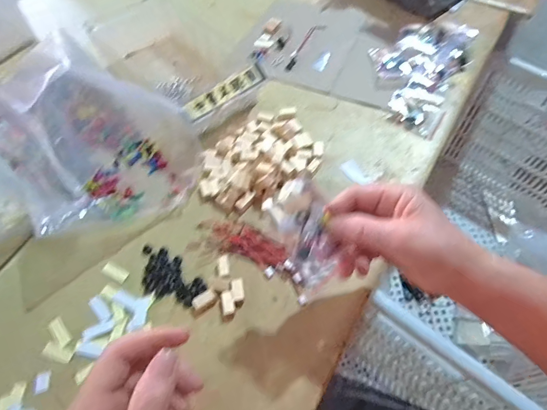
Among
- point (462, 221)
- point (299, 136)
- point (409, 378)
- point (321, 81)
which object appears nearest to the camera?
point (299, 136)

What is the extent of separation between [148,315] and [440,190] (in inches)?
31.25

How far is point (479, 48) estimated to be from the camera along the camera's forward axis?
0.552 meters

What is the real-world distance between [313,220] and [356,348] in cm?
50.3

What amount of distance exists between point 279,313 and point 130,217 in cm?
19.3

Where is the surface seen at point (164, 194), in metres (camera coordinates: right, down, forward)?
(-0.126, -0.012, 0.424)

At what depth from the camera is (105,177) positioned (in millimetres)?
436

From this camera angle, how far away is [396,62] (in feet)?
1.726

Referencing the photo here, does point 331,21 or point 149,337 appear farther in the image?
point 331,21

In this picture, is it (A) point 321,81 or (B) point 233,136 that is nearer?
(B) point 233,136

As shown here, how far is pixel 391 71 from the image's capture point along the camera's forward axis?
1.680 feet

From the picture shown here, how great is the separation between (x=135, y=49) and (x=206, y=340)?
442 mm

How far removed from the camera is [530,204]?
0.856 metres

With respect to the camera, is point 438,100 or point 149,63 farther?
point 149,63

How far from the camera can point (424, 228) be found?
0.831ft

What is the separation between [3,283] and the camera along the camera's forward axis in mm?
378

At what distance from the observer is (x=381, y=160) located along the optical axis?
44.1cm

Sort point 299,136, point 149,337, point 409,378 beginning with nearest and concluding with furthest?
point 149,337 < point 299,136 < point 409,378

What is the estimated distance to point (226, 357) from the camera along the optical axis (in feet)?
1.082

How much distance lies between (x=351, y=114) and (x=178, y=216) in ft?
0.871

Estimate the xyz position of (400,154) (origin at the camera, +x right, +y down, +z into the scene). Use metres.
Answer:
(0.163, -0.065, 0.448)

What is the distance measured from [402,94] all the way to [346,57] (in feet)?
0.392

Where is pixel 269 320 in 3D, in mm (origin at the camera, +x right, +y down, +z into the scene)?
(-4, 111, 344)
